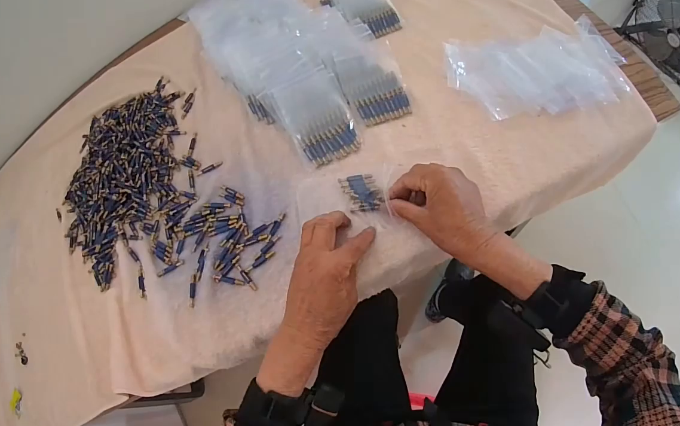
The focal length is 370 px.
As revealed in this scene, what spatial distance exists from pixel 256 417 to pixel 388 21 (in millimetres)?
564

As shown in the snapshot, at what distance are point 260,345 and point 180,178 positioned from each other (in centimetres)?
25.3

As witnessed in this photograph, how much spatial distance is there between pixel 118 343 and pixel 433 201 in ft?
1.343

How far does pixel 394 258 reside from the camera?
38.7 cm

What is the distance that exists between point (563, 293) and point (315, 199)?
0.928ft

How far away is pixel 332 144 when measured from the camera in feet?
1.453

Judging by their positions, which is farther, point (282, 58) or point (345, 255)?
point (282, 58)

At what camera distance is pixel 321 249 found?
1.155ft

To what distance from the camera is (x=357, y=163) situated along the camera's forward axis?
435mm

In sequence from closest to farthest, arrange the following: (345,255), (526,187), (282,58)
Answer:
(345,255) → (526,187) → (282,58)

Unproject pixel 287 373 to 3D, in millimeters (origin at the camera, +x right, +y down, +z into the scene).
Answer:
(-51, 151, 323)

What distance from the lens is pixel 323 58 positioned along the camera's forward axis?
45.6 centimetres

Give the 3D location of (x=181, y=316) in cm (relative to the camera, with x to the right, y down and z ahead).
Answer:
(-19.1, 11.7, 39.9)

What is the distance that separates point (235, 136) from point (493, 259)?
0.361m

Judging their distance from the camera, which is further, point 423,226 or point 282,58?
point 282,58

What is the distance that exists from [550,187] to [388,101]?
0.753 feet

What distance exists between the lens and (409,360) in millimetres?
1038

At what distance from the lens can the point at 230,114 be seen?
1.652 ft

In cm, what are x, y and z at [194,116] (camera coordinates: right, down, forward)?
(-22.1, -15.3, 51.9)

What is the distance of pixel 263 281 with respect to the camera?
0.399m

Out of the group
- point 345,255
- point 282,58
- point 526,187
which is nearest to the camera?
point 345,255

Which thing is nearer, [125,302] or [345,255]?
[345,255]

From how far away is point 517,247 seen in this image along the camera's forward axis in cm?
32.0
